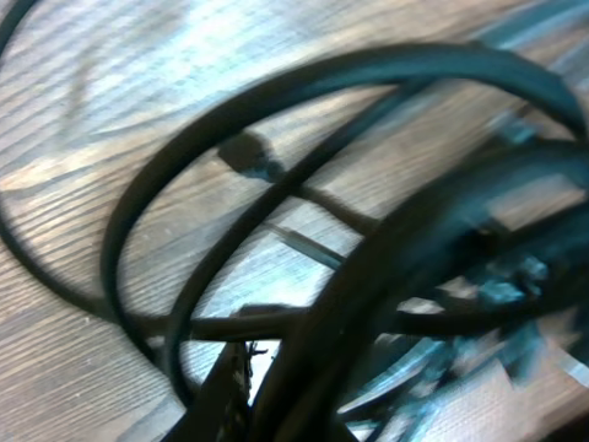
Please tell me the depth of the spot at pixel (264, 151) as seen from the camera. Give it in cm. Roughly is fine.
Somewhere near 24 cm.
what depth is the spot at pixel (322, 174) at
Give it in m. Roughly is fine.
Roughly 0.25 m from the viewpoint.
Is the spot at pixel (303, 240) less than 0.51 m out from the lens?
yes
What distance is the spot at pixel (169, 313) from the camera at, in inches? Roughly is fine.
It's about 10 in away.
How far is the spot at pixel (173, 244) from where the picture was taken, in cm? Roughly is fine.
Estimated at 24 cm.
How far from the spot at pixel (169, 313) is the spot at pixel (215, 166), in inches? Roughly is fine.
Roughly 4 in in a straight line.
